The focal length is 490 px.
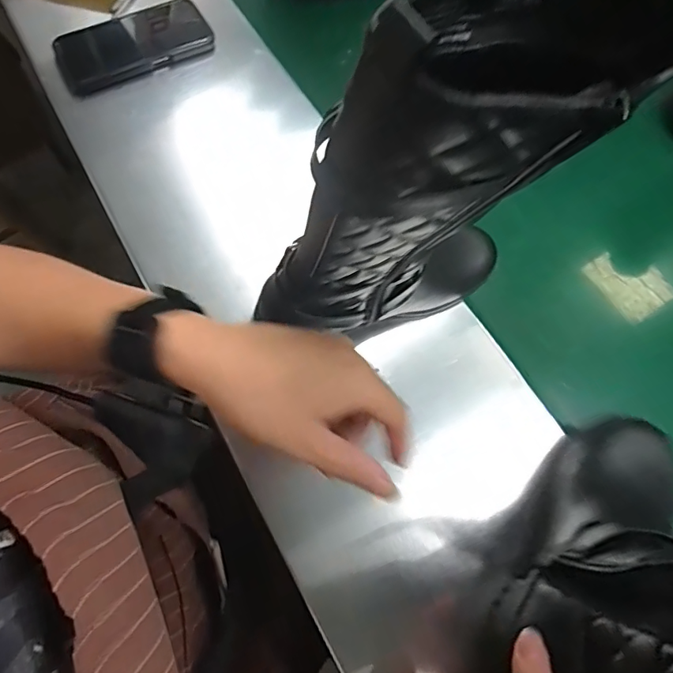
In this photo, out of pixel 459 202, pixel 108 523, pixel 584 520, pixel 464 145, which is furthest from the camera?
pixel 584 520

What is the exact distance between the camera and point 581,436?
17.15 inches

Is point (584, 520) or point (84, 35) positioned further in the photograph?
point (84, 35)

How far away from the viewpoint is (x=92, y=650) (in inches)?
7.58

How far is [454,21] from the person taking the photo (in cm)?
17.2

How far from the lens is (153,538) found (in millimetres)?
366

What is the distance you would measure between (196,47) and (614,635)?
1.903ft

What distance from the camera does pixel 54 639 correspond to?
8.04 inches

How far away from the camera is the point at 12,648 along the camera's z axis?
0.629 ft

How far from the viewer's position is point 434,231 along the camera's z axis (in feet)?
0.82

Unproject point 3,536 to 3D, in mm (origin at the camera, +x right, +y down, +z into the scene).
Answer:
(-135, 79, 194)

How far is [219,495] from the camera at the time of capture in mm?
444

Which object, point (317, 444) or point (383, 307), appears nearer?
point (317, 444)

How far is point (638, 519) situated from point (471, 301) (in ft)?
0.63

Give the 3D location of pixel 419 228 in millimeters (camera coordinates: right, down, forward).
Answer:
(37, -53, 235)

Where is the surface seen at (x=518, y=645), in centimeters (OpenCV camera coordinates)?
(9.9, 17.2, 34.1)

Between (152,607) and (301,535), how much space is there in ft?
4.05

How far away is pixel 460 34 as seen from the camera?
0.588 feet

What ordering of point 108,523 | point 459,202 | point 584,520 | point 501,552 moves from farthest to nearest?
point 501,552 → point 584,520 → point 108,523 → point 459,202

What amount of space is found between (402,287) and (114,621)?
0.842 feet

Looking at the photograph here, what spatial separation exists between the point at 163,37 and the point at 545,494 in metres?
0.57
